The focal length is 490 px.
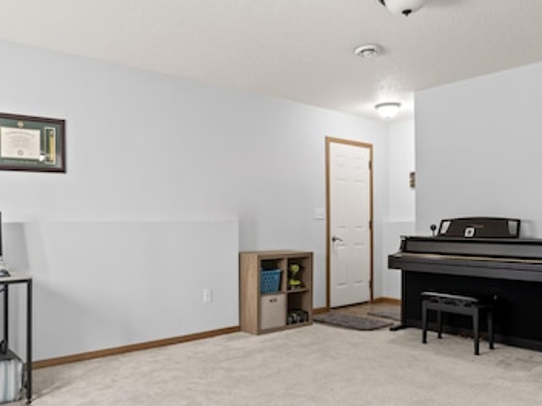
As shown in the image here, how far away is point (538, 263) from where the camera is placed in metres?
4.13

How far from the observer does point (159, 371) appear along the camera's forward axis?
3.55 meters

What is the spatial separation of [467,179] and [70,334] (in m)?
4.04

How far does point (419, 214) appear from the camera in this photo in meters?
5.60

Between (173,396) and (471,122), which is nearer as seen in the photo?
(173,396)

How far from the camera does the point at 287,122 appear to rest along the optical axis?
5.74 m

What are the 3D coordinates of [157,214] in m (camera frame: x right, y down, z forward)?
(-1.06, 0.11, 4.46)

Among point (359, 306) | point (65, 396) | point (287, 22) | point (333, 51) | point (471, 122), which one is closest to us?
point (65, 396)

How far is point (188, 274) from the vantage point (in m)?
4.51

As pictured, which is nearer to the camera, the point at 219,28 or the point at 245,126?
the point at 219,28

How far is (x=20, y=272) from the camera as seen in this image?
3401 millimetres

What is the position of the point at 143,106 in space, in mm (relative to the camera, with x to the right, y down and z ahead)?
(-1160, -866, 4405)

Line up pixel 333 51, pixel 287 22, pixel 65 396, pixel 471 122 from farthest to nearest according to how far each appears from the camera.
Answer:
pixel 471 122 > pixel 333 51 > pixel 287 22 > pixel 65 396

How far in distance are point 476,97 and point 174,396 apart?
4028mm

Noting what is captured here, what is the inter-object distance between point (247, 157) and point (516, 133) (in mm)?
2531

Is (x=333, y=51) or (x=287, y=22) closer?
(x=287, y=22)

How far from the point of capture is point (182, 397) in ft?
9.88

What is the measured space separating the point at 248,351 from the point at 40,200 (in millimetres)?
2125

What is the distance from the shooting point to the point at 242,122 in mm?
5256

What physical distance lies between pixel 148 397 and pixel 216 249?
6.32 ft

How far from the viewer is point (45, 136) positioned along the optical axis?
12.3 ft

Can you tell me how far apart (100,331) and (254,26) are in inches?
105

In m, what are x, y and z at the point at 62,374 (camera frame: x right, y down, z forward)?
(-1.54, 1.27, 3.41)
